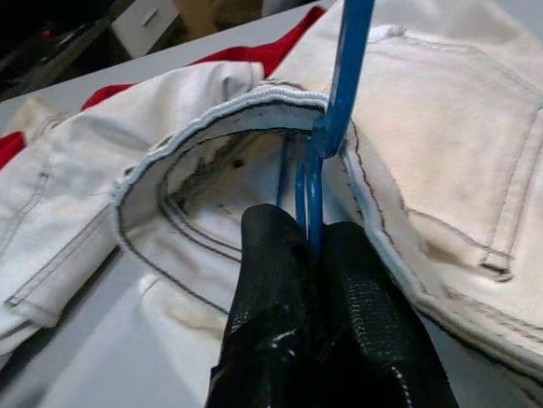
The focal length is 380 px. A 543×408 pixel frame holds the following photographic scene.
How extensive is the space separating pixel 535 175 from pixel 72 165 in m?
0.33

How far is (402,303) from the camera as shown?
0.06 meters

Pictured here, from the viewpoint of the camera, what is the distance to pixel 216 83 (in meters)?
0.34

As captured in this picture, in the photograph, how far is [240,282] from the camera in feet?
0.23

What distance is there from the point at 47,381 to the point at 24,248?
104 millimetres

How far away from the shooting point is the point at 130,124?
33.8cm

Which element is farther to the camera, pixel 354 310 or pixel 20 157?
pixel 20 157

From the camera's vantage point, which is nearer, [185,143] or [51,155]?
[185,143]

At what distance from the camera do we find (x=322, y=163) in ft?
0.27

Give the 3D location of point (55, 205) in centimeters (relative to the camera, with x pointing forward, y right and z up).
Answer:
(31.7, -18.0, -0.2)

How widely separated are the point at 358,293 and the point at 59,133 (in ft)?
1.15

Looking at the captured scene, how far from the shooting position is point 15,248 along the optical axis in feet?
1.00

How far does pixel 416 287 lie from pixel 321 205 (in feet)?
0.09

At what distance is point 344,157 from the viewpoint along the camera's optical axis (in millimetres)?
78

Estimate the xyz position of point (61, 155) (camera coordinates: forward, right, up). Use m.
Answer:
(0.330, -0.183, 0.042)

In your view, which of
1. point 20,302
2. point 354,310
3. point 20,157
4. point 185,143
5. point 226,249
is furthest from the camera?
point 20,157

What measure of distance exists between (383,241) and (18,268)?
31.8 cm

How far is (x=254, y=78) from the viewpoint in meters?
0.34

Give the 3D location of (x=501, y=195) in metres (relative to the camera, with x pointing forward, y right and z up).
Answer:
(0.150, 0.093, 0.003)

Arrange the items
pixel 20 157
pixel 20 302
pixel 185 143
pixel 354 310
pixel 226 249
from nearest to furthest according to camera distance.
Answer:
pixel 354 310 < pixel 185 143 < pixel 226 249 < pixel 20 302 < pixel 20 157

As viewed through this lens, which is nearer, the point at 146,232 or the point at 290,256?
the point at 290,256

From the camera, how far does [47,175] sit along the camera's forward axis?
12.87 inches
